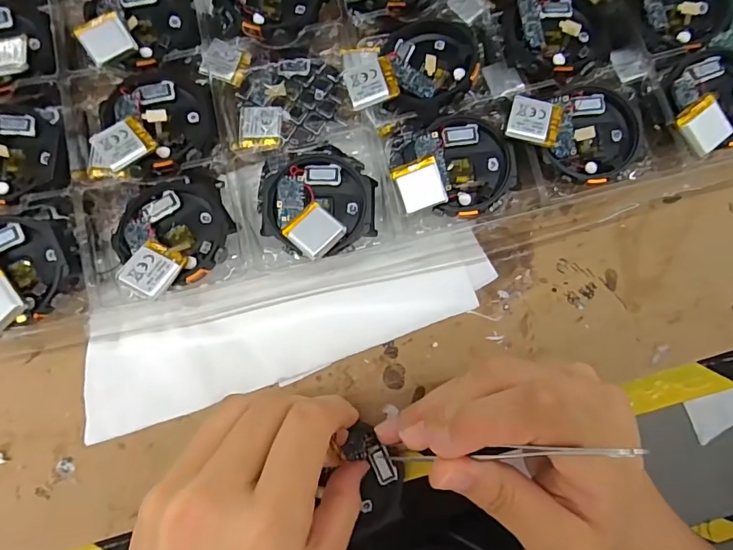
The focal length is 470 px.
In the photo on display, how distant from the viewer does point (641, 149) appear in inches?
8.59

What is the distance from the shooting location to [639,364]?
23.5 cm

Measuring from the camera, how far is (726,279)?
24.2 cm

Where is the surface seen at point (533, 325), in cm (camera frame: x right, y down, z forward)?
(8.8, 2.6, 24.1)

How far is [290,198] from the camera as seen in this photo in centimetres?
22.2

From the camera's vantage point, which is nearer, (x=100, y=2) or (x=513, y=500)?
(x=513, y=500)

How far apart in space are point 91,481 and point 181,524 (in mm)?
119

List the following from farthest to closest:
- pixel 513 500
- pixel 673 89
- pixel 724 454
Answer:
pixel 724 454 → pixel 673 89 → pixel 513 500

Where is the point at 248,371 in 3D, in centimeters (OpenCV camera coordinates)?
(-5.9, 4.8, 23.7)

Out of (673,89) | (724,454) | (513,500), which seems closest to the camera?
(513,500)

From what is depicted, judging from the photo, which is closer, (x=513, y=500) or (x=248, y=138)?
(x=513, y=500)

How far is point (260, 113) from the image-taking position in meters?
0.243

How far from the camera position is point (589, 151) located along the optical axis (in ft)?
0.750

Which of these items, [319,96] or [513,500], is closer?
[513,500]

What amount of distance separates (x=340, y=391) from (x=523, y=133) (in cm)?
15.3

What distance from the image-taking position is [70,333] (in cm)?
24.6

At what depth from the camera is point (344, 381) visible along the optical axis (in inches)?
9.40

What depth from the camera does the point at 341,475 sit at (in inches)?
8.36

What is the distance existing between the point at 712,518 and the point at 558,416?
3.625ft

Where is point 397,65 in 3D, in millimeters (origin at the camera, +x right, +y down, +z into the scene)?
(16, -102, 226)

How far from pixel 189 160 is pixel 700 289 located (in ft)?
0.889

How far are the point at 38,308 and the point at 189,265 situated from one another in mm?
67
